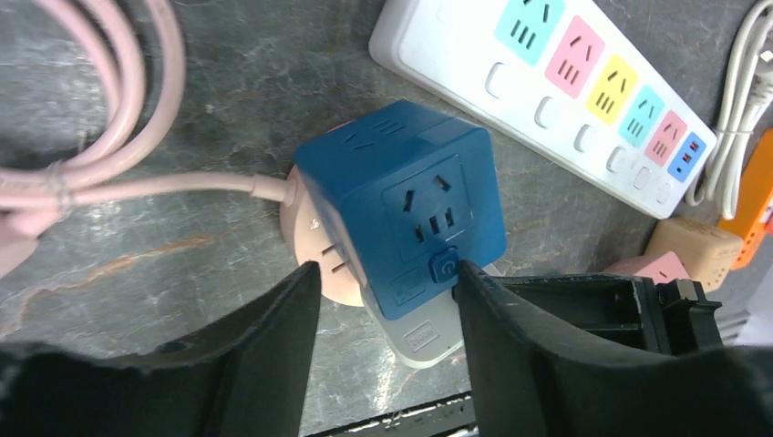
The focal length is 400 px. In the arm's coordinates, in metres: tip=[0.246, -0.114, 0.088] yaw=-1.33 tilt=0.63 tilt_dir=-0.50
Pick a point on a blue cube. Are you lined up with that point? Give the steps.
Blue cube: pixel (410, 209)
Going straight down, the gripper lands at: (387, 269)
Gap right in the image ≈ 0.005 m
Gap up in the image ≈ 0.026 m
Image right, in the arm's axes = (cos(yaw), sin(yaw)) = (cos(-1.33), sin(-1.33)) = (0.238, -0.971)
Image up, in the arm's axes = (-sin(yaw), cos(yaw)) = (0.971, 0.238)
Move = gap right × image right + gap up × image up = 0.005 × (0.238, -0.971) + 0.026 × (0.971, 0.238) = (0.026, 0.001) m
Target = tip + move = (0.246, -0.114) + (0.026, 0.001) = (0.272, -0.113) m
Distance to move = √(0.026² + 0.001²) = 0.026 m
Lined up (within 0.02 m)? 0.026 ≥ 0.02, so no
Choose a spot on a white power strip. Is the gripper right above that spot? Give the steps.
White power strip: pixel (565, 82)
Going straight down, the gripper lands at: (387, 269)
Gap right in the image ≈ 0.132 m
Gap up in the image ≈ 0.057 m
Image right, in the arm's axes = (cos(yaw), sin(yaw)) = (cos(-1.33), sin(-1.33)) = (0.238, -0.971)
Image up, in the arm's axes = (-sin(yaw), cos(yaw)) = (0.971, 0.238)
Move = gap right × image right + gap up × image up = 0.132 × (0.238, -0.971) + 0.057 × (0.971, 0.238) = (0.087, -0.115) m
Target = tip + move = (0.246, -0.114) + (0.087, -0.115) = (0.333, -0.229) m
Distance to move = √(0.087² + (-0.115)²) = 0.144 m
Lined up (within 0.02 m)? 0.144 ≥ 0.02, so no
